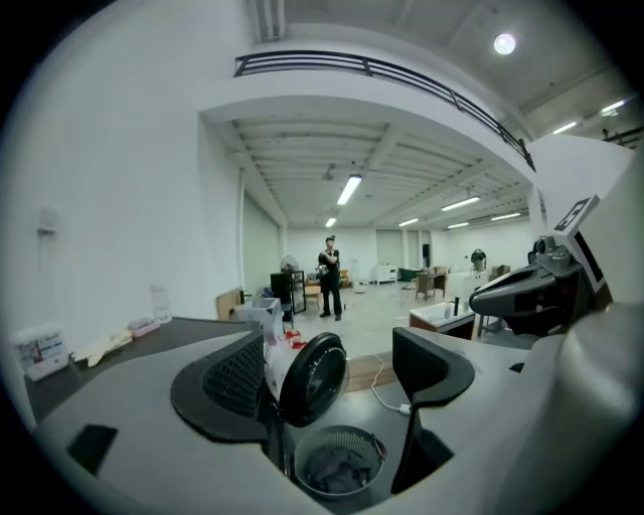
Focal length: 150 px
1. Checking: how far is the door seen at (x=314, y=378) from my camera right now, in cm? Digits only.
52
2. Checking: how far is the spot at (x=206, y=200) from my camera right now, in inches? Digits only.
48
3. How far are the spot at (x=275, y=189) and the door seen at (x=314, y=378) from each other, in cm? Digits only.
355
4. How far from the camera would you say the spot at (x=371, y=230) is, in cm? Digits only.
530
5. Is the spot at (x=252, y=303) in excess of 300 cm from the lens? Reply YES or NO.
NO.
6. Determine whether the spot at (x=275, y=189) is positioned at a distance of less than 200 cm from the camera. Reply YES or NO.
NO.
